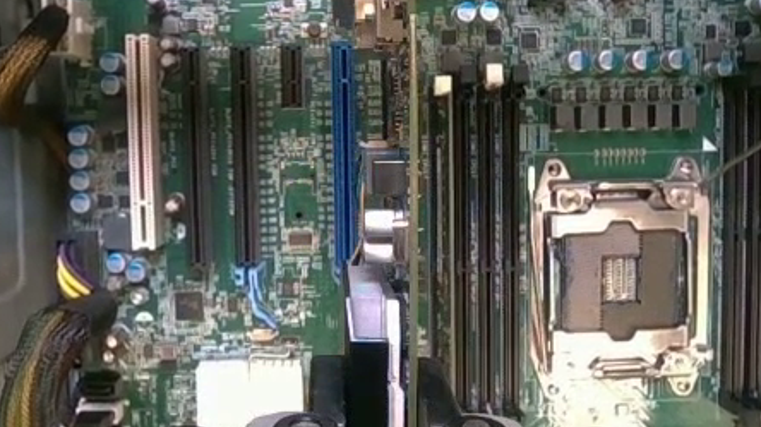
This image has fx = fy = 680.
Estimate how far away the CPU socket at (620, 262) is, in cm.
28.8
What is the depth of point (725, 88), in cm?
28.1
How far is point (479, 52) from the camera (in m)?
0.28
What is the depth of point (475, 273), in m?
0.28
